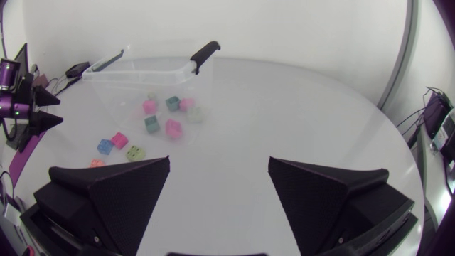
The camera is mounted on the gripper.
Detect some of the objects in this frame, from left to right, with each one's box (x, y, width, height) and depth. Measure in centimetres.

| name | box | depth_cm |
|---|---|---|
| clear plastic container | [82, 41, 138, 103] | 23.1 |
| pink cube | [90, 159, 15, 9] | 26.6 |
| blue cube | [97, 139, 17, 16] | 30.7 |
| pink cube | [111, 132, 18, 17] | 31.9 |
| teal cube | [126, 146, 20, 15] | 29.4 |
| pink cube | [142, 100, 15, 14] | 26.8 |
| teal cube | [144, 115, 16, 18] | 31.3 |
| pink cube | [166, 119, 17, 20] | 30.7 |
| teal cube | [166, 96, 15, 16] | 24.8 |
| pink cube | [179, 98, 16, 14] | 25.3 |

